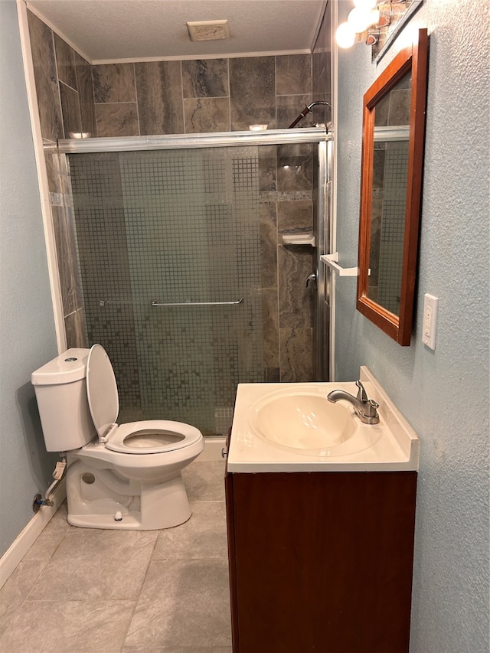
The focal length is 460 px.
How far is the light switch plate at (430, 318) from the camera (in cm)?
102.1
